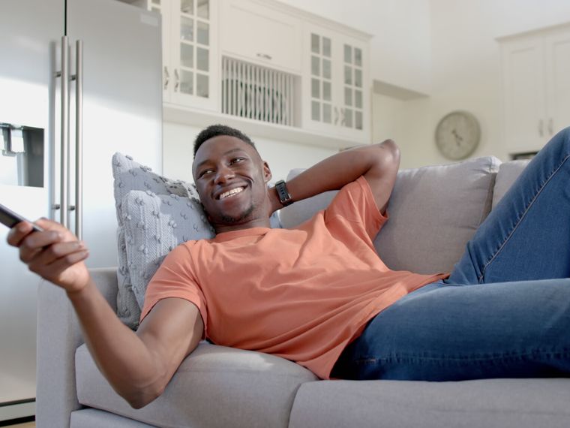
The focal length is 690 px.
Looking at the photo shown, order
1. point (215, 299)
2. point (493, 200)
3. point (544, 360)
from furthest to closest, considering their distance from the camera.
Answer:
point (493, 200), point (215, 299), point (544, 360)

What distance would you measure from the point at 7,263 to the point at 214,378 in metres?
1.66

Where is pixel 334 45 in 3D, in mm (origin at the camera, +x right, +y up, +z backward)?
(352, 1191, -4883)

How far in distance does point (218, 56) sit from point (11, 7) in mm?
1423

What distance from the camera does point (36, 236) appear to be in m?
0.89

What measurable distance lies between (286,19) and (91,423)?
11.4ft

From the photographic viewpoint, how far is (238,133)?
6.77ft

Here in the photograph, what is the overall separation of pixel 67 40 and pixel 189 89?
0.99 meters

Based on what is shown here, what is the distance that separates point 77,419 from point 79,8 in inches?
80.6

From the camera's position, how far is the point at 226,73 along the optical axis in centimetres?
424

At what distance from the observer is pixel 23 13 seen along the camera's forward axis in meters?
2.83

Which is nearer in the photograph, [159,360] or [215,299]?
[159,360]

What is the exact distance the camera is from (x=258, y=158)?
6.50ft

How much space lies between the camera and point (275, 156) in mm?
4755

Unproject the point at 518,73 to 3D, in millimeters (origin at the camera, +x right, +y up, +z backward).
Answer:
(1769, 1066, -5280)

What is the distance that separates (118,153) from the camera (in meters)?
1.93

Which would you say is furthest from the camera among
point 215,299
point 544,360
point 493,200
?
point 493,200

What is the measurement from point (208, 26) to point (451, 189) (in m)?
2.44

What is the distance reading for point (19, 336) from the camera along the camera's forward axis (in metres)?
2.73

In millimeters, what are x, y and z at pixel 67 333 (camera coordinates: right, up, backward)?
(-514, -281, -1606)

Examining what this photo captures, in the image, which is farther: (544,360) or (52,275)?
(544,360)

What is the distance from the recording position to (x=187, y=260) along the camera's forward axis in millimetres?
1562
